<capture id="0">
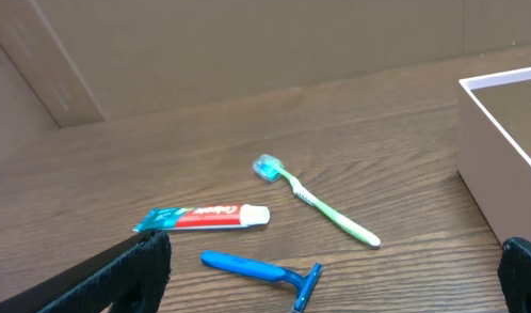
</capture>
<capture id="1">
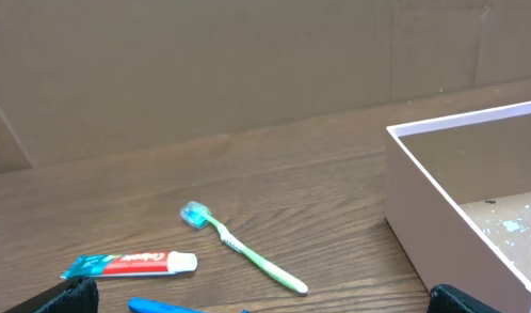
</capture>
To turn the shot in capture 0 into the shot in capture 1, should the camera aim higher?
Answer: yes
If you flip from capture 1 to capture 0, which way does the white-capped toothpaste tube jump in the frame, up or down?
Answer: up
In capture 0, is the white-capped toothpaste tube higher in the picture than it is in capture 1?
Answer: yes
